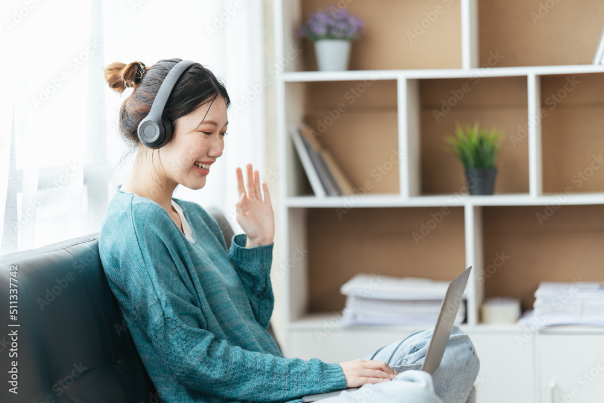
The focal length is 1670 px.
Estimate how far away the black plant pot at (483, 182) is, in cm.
407.4
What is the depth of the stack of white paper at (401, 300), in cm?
409.4
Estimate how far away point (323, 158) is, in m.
4.151
